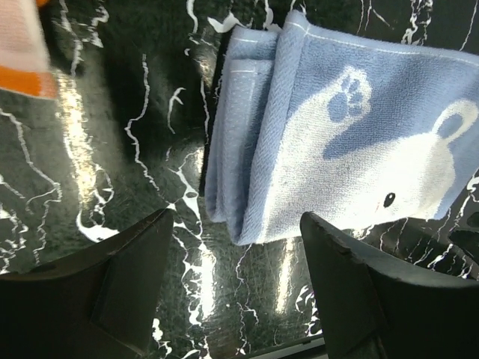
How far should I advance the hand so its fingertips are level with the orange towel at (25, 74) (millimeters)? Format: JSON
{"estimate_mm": 25}
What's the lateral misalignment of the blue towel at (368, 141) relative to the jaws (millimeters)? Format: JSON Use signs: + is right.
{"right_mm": 86}
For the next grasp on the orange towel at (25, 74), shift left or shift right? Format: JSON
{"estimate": "left"}
